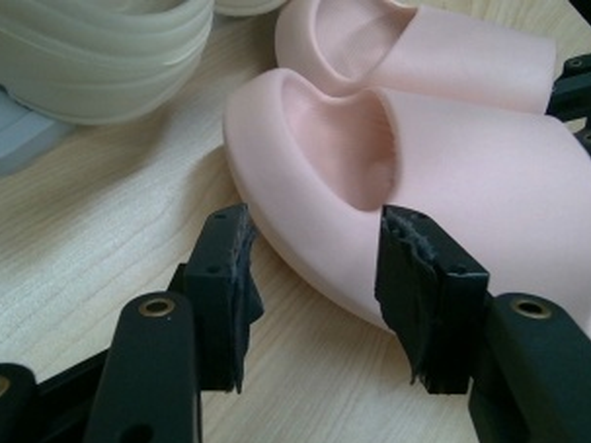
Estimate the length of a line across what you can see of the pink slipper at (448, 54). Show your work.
Real span ≈ 13.9 cm
Opposite edges: (275, 40), (553, 64)
Span in pixels = √((553 − 275)² + (64 − 40)²) = 279 px
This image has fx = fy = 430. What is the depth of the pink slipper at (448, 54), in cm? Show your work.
Depth = focal length × real span ÷ span in pixels = 430 × 13.9 ÷ 279 = 21.4 cm
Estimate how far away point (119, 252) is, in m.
0.17
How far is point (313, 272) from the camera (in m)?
0.16
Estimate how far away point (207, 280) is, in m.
0.08
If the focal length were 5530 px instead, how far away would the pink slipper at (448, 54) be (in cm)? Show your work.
Depth = focal length × real span ÷ span in pixels = 5530 × 13.9 ÷ 279 = 275.5 cm
